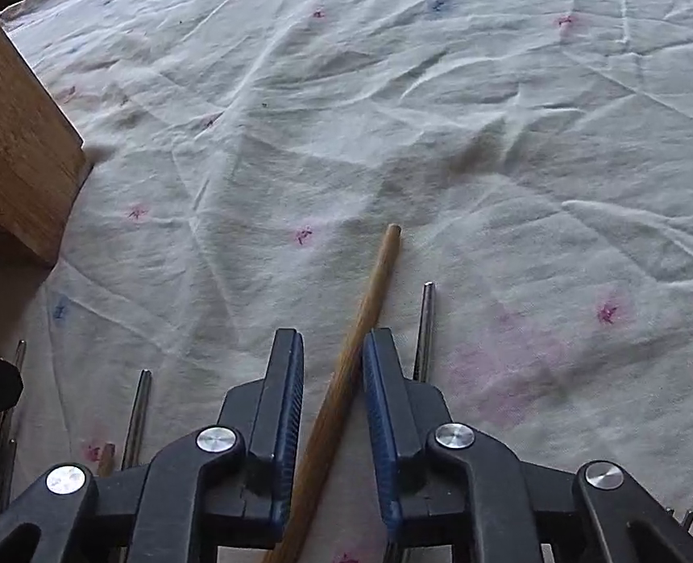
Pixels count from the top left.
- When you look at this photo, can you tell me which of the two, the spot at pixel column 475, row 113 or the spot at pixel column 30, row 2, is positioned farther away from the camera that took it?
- the spot at pixel column 30, row 2
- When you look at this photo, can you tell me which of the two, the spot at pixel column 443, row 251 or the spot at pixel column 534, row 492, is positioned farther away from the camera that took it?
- the spot at pixel column 443, row 251
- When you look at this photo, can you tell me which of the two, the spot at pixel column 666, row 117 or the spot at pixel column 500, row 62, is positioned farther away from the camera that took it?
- the spot at pixel column 500, row 62
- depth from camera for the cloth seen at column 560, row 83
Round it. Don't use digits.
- sixteen centimetres
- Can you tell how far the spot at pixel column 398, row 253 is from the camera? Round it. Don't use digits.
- fourteen centimetres
